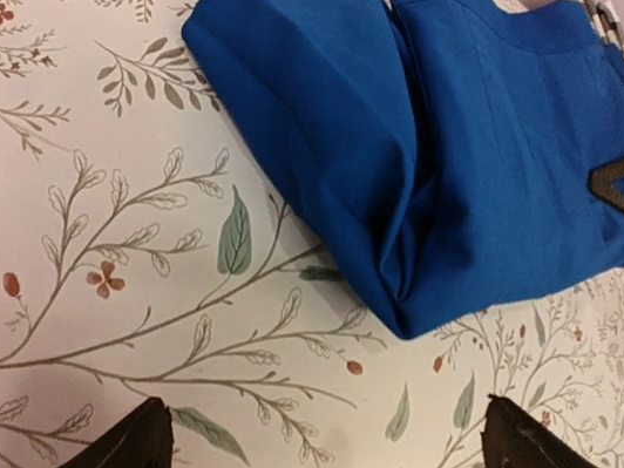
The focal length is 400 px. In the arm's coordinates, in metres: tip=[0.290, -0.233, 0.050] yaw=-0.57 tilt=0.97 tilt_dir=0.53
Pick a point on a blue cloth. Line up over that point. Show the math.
Blue cloth: pixel (435, 130)
Going straight down, the gripper lands at: (255, 407)
Offset right in the picture ≈ 0.053 m
Offset up in the picture ≈ 0.106 m
Picture right, in the arm's axes = (cos(yaw), sin(yaw)) = (cos(-0.57), sin(-0.57)) = (0.842, -0.540)
Picture up, in the arm's axes = (-sin(yaw), cos(yaw)) = (0.540, 0.842)
Move = offset right × picture right + offset up × picture up = 0.053 × (0.842, -0.540) + 0.106 × (0.540, 0.842) = (0.102, 0.061) m
New position = tip + move = (0.290, -0.233) + (0.102, 0.061) = (0.392, -0.172) m
Length of the move = √(0.102² + 0.061²) = 0.119 m
Lined up before moving (within 0.02 m)? 0.119 ≥ 0.02, so no
